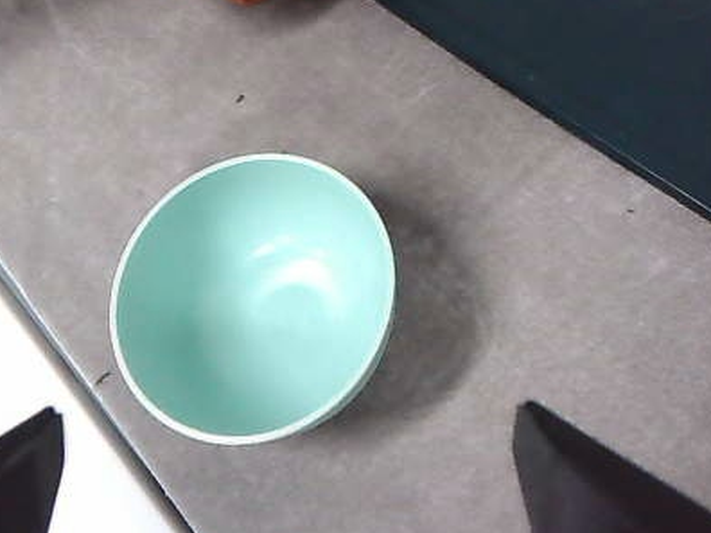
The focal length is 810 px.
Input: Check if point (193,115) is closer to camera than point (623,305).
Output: Nope.
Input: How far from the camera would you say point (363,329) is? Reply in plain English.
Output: From where the picture was taken, point (363,329) is about 34.7 centimeters away.
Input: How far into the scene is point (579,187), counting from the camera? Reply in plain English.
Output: In camera coordinates, point (579,187) has a depth of 35.7 centimeters.
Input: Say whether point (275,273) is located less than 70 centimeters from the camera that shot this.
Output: Yep.
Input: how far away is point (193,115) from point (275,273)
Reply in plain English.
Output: The vector from point (275,273) to point (193,115) has a length of 10.8 centimeters.
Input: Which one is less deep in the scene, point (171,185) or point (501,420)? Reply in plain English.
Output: Between point (171,185) and point (501,420), the one closer to the camera is point (501,420).
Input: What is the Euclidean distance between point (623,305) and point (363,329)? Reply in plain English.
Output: A string stretched from point (623,305) to point (363,329) would measure 10.5 centimeters.
